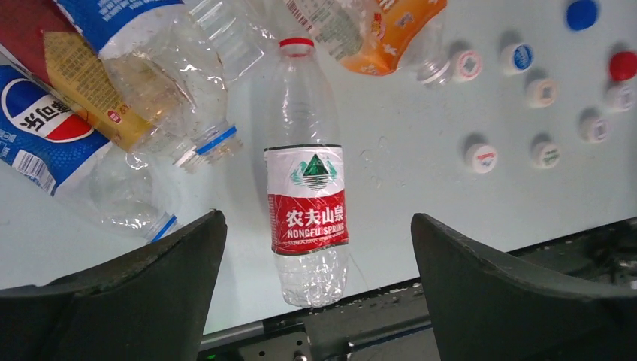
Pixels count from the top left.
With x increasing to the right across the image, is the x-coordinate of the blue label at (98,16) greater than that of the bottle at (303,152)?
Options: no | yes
no
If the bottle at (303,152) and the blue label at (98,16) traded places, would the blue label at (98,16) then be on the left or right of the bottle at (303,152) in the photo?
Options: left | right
right
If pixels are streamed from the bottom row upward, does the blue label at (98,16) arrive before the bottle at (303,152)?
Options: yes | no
no
